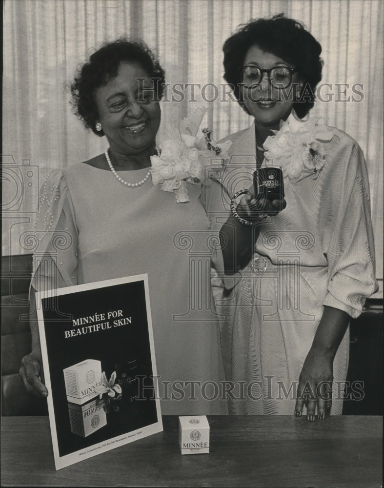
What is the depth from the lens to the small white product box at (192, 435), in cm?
95.2
